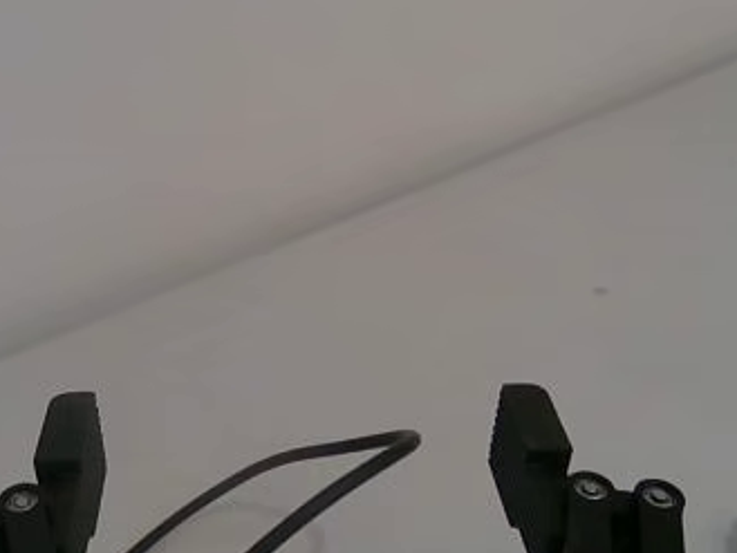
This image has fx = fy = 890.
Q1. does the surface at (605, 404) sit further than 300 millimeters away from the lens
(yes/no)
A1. Yes.

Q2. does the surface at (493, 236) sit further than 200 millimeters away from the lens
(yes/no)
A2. Yes.

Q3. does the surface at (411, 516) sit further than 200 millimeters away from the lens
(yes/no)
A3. Yes.

